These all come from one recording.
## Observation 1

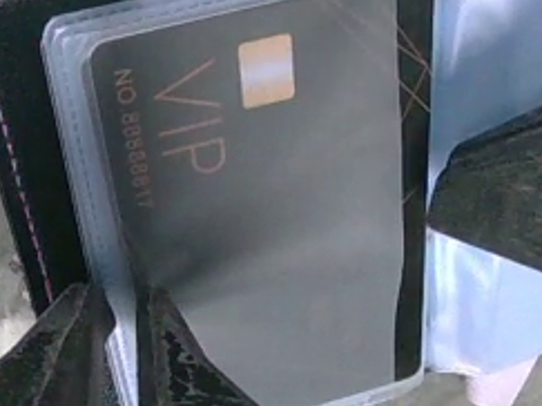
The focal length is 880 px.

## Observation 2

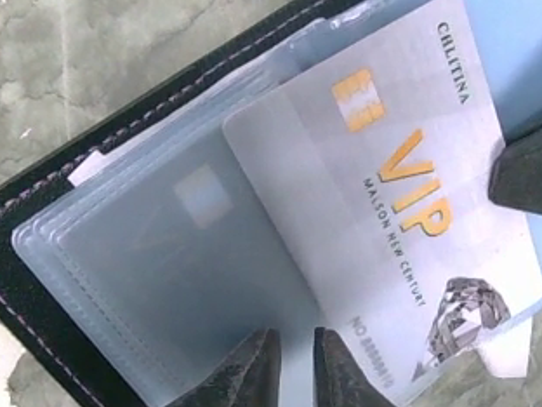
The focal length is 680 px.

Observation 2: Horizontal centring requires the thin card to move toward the left.
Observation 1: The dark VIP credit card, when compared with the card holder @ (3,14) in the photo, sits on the right.
